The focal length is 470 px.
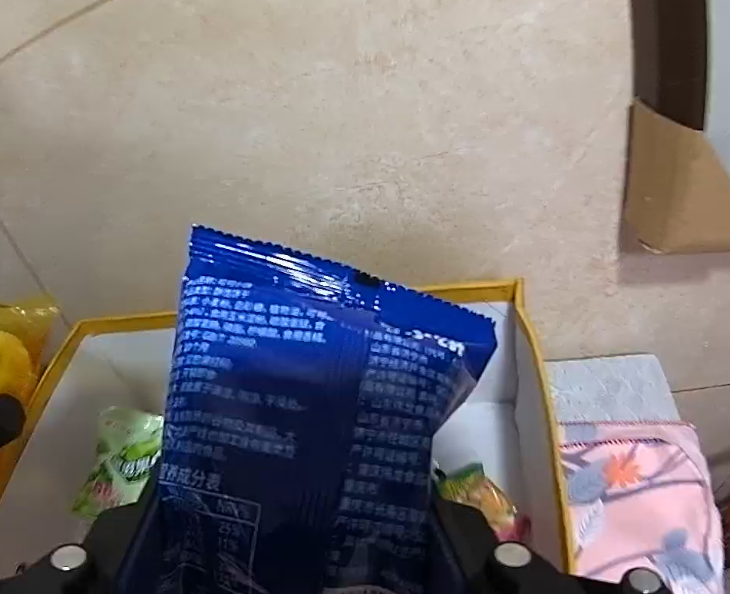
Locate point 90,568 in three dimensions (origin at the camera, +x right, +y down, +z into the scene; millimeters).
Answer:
(-46, 46, 61)

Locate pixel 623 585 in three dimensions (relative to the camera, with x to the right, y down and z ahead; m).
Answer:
(0.049, 0.049, 0.064)

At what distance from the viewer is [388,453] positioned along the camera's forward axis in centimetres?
9.4

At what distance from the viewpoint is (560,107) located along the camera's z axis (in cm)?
24.6

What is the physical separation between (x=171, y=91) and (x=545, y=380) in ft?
0.853

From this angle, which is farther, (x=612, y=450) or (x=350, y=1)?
(x=612, y=450)

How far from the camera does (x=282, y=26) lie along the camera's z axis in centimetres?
22.6

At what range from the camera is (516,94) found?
24.5cm

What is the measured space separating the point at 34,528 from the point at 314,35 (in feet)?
1.173

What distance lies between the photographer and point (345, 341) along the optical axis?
96mm

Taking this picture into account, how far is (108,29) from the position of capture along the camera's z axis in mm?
218

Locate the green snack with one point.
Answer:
[122, 458]

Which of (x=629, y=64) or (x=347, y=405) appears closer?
(x=347, y=405)

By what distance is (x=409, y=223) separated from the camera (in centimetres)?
30.7

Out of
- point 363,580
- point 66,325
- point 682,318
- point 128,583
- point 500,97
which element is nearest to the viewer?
point 128,583

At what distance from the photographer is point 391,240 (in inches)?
12.43

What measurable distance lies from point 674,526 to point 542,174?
0.245 meters

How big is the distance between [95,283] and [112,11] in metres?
0.228
